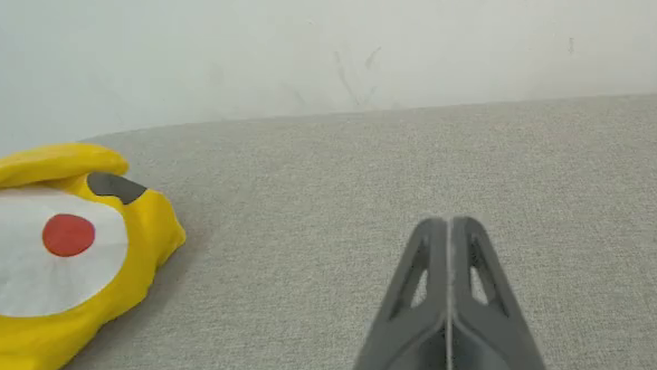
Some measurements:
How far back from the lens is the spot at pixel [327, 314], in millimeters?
294 millimeters

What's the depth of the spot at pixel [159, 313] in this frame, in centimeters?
33 centimeters

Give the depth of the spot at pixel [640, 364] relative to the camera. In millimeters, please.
225 millimeters

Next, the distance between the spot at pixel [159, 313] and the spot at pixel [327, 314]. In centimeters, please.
9 centimeters

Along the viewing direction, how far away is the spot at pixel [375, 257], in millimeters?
319 millimeters

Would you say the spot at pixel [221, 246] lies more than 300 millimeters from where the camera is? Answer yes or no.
Yes

